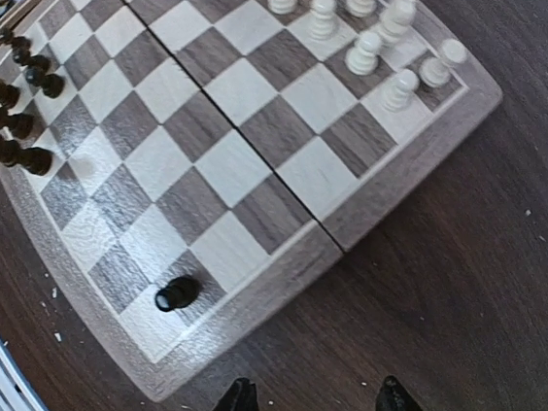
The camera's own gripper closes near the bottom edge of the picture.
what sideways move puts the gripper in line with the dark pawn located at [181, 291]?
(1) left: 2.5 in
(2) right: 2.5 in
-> 1
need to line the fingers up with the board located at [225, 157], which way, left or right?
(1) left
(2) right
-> 1
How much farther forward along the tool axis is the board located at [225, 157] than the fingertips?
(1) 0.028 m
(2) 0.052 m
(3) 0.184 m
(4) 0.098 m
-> 4
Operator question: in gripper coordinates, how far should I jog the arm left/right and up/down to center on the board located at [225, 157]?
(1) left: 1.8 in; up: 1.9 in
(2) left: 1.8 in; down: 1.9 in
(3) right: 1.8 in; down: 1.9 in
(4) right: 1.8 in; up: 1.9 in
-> 1
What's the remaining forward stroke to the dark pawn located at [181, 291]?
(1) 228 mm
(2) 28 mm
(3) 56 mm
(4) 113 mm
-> 3
